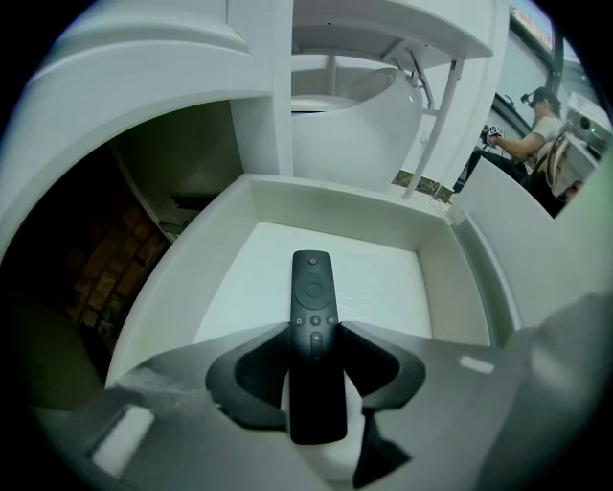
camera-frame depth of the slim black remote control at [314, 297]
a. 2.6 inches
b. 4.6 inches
b.
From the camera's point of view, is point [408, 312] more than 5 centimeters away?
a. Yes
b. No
a.
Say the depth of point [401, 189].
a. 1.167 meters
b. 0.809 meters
b.
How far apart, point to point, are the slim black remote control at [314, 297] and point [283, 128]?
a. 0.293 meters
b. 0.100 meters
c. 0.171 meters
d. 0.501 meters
c.
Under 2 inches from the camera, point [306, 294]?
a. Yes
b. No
b.
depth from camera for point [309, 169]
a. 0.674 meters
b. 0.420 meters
b.
